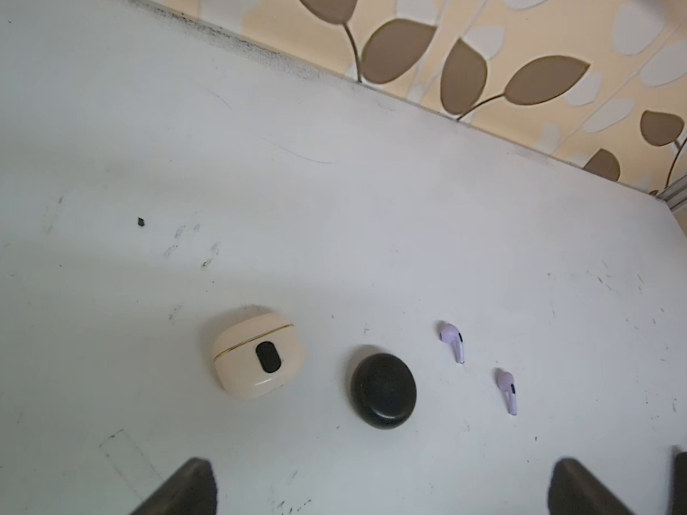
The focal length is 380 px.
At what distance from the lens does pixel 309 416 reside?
0.254 m

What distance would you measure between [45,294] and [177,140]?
14.9cm

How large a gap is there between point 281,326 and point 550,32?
484 mm

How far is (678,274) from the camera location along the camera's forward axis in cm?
54.3

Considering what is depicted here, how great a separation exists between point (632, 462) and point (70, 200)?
0.504 meters

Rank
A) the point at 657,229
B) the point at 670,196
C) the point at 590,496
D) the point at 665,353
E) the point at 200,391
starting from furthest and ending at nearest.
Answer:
1. the point at 670,196
2. the point at 657,229
3. the point at 665,353
4. the point at 200,391
5. the point at 590,496

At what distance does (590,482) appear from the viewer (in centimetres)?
7.5

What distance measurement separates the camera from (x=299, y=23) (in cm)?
45.6

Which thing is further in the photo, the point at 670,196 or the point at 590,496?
the point at 670,196

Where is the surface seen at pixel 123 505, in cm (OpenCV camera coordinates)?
(-10.9, 11.7, 20.3)

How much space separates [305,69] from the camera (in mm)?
453

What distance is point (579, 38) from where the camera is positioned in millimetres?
469

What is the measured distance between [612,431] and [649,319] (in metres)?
0.201

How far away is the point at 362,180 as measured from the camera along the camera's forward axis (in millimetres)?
393

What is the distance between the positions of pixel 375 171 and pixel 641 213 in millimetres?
521

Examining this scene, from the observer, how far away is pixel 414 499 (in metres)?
0.248

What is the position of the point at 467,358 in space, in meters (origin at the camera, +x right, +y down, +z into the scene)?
(0.111, 0.083, 0.323)

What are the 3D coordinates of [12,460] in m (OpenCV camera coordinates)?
(-0.157, 0.092, 0.199)

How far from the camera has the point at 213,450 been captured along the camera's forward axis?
0.227m

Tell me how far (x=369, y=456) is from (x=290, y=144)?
0.270m

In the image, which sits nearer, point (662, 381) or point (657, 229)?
point (662, 381)

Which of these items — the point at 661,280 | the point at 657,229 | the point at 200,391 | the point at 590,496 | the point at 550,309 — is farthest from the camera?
the point at 657,229

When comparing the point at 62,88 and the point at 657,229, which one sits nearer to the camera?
the point at 62,88
